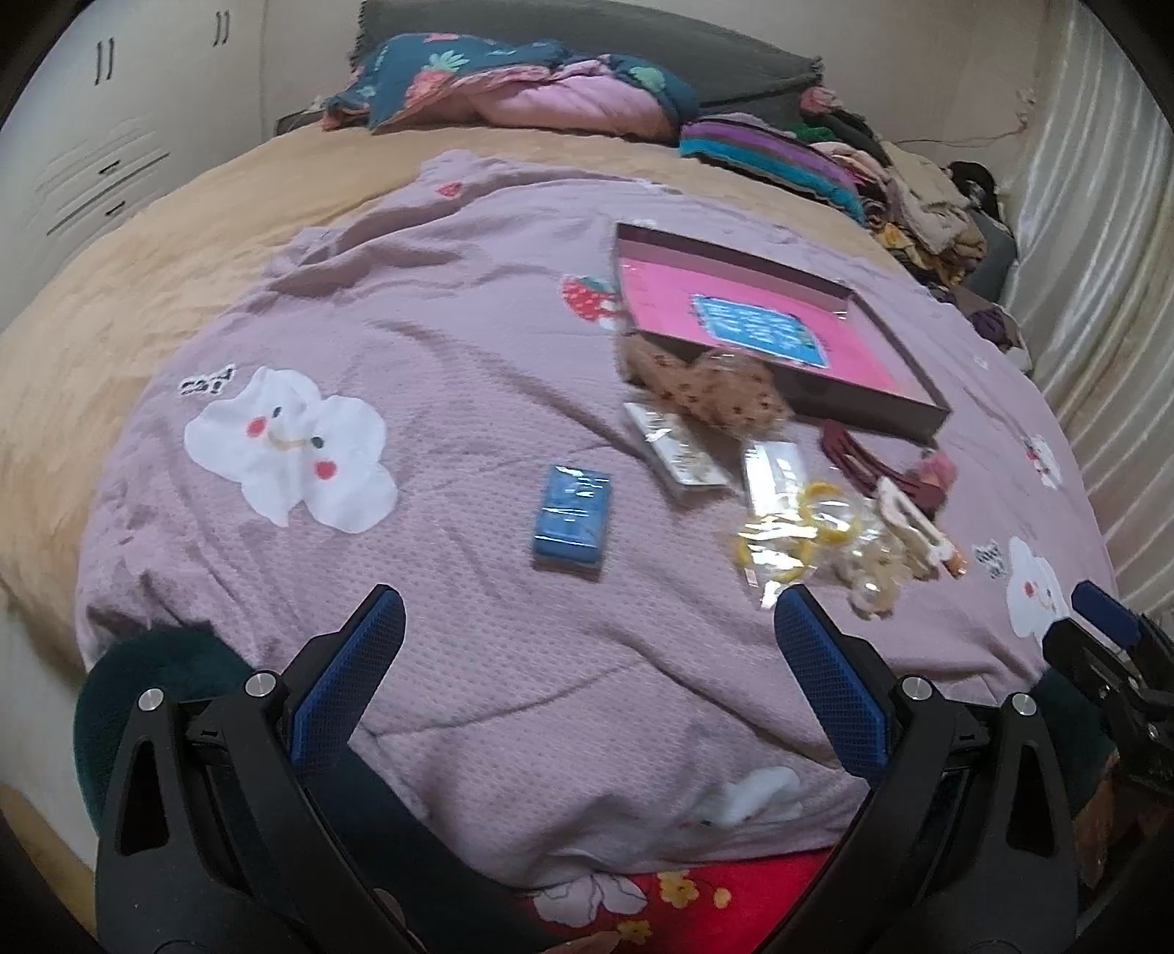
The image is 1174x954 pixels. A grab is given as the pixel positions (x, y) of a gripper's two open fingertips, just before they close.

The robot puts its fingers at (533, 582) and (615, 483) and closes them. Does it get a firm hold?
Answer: Yes

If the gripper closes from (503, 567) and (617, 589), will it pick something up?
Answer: No

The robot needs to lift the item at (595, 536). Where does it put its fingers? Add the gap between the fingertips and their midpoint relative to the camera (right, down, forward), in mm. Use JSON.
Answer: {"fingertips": [[517, 512], [624, 534]], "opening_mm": 52, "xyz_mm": [-8, 27, 216]}

